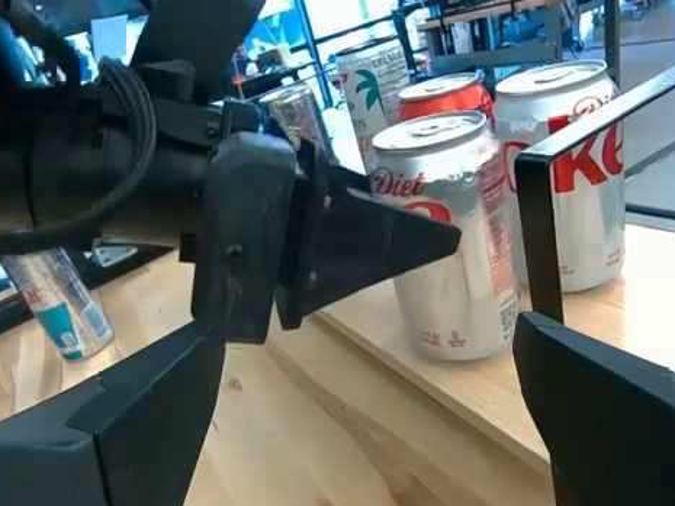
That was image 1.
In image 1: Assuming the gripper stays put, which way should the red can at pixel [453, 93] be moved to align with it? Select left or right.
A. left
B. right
A.
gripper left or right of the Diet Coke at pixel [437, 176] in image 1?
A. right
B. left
B.
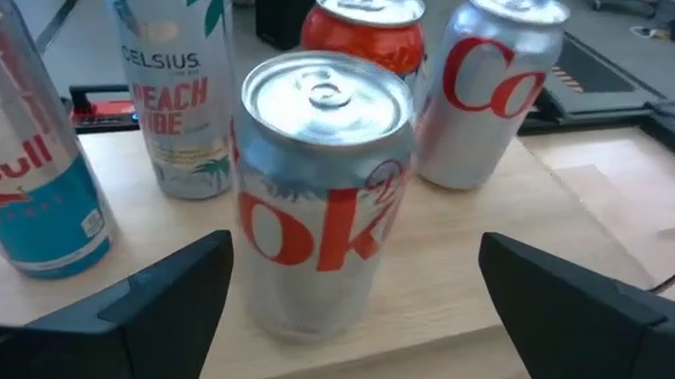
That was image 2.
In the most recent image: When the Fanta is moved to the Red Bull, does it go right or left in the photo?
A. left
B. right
A.
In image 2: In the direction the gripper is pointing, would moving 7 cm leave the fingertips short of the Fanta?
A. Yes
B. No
A.
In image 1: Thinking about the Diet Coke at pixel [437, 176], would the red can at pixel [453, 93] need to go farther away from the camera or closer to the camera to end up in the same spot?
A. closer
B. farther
A.
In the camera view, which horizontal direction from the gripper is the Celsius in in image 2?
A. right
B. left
B.
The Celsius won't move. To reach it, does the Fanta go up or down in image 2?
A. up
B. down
B.
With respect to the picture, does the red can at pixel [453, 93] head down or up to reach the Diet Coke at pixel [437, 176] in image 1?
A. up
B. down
B.
